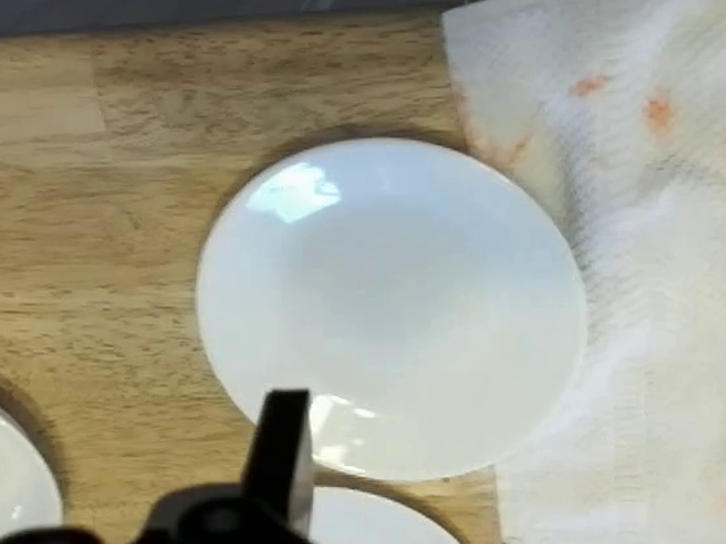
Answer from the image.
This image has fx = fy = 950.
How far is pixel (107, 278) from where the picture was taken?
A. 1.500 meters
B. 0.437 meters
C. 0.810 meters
B.
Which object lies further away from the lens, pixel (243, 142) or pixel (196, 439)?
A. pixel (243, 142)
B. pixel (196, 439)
B.
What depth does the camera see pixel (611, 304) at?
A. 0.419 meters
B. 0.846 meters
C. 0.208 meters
A.
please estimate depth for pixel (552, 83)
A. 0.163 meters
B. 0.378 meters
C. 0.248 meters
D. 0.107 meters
B.
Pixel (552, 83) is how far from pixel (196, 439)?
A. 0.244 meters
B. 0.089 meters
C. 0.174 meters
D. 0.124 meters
A.
